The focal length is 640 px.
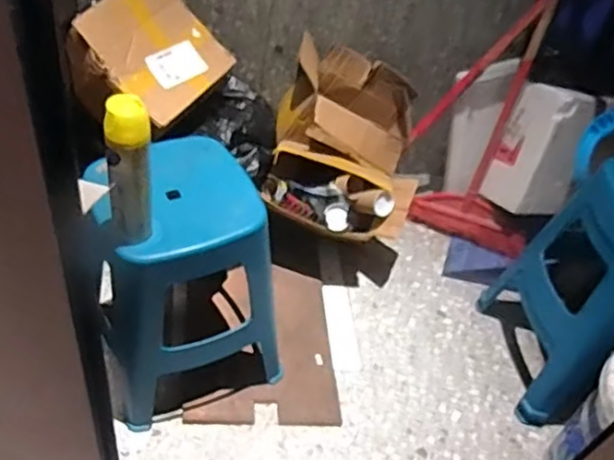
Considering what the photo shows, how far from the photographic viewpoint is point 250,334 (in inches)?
48.13

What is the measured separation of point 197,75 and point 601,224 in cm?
82.8

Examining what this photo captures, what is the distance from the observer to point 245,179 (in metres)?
1.151

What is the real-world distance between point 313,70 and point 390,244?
1.583ft

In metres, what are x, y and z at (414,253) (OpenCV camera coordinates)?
(0.261, 0.069, 1.687)

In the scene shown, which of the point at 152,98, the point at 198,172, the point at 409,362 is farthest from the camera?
the point at 409,362

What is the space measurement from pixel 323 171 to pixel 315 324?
360 mm

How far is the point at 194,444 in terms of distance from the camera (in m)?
1.231

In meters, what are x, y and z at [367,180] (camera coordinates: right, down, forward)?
(0.127, -0.103, 1.509)

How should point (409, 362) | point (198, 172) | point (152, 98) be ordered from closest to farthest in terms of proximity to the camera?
point (198, 172) < point (152, 98) < point (409, 362)

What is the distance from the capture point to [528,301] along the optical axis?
143.3cm

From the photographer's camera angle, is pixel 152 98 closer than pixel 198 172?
No

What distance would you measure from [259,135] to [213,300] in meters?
0.394

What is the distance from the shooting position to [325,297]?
153.9cm

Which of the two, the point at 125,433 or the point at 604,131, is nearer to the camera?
the point at 125,433

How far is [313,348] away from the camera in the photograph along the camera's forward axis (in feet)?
4.665

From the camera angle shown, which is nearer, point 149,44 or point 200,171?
point 200,171

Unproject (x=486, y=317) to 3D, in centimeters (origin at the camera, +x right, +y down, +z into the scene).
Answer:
(41.9, 22.1, 159.0)

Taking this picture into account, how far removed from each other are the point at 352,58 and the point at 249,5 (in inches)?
10.86

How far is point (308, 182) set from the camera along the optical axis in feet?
5.050

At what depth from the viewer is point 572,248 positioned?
1572mm

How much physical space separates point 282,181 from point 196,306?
347 mm

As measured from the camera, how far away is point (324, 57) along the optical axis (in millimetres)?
1589
